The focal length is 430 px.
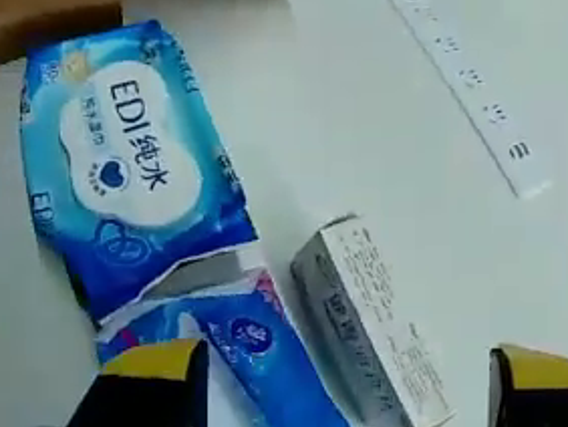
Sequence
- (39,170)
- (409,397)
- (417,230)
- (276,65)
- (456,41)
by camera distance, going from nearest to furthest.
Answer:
(409,397)
(39,170)
(417,230)
(276,65)
(456,41)

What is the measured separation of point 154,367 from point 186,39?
0.910ft

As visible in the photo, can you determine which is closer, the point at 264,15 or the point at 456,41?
the point at 264,15

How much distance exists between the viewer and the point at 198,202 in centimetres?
23.1

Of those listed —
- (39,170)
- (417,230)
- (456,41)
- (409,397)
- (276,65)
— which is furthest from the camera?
(456,41)

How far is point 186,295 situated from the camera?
19.4 cm

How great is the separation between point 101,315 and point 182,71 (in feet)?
0.51

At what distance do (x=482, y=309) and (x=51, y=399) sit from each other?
11.33 inches

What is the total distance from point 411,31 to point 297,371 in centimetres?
32.6

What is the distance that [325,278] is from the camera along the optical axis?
21.9 cm

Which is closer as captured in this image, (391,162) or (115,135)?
(115,135)

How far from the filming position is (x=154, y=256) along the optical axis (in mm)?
213

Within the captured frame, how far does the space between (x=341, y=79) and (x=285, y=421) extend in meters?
0.26

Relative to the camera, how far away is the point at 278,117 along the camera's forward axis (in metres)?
0.30

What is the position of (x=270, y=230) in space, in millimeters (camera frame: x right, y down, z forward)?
(-8, 11, 270)

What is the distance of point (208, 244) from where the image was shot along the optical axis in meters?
0.22

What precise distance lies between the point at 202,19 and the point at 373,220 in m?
0.21

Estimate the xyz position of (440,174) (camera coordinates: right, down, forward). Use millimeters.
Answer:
(120, -29, 312)

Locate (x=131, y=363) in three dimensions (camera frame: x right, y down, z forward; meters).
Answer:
(-0.039, 0.038, 0.098)

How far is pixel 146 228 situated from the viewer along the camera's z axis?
219 mm

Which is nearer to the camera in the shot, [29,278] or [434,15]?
[29,278]

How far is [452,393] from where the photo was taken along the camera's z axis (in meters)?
0.25

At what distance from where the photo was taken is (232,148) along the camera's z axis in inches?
11.22
